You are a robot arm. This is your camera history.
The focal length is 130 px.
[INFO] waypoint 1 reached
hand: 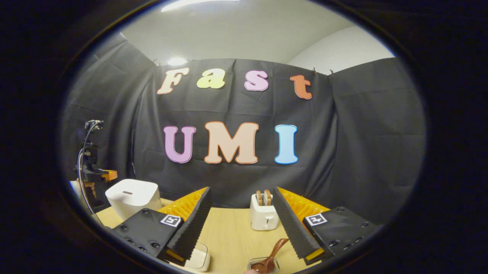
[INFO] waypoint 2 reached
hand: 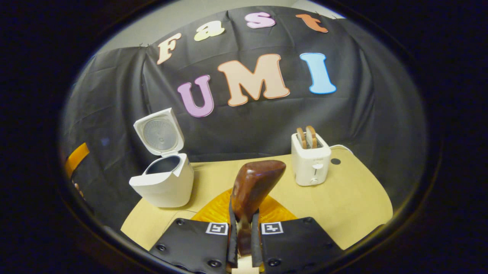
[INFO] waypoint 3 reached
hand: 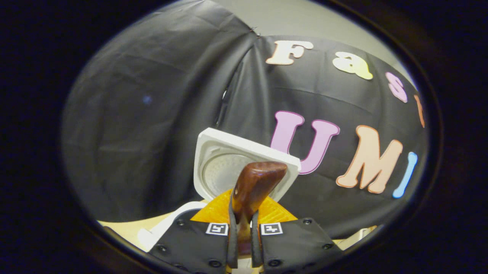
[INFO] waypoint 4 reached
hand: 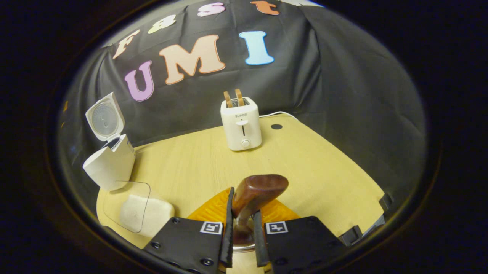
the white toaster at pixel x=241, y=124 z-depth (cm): 37
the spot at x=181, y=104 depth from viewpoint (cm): 62
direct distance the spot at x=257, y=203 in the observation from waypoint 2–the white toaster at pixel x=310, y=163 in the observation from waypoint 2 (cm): 35
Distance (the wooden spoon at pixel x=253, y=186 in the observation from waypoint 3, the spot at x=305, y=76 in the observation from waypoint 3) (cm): 65
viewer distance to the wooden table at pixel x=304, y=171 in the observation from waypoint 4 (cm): 32
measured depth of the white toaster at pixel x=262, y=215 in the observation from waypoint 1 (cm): 42
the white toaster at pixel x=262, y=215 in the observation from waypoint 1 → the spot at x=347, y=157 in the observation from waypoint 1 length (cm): 77
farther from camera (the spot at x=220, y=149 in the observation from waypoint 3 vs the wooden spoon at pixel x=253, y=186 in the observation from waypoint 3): spot at x=220, y=149 in the observation from waypoint 3
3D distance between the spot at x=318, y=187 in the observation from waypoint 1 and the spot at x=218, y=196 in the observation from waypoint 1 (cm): 75
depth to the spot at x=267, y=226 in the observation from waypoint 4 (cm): 6
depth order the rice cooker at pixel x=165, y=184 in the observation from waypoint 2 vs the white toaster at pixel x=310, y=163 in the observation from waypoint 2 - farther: white toaster
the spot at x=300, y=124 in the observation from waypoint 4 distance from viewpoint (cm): 57
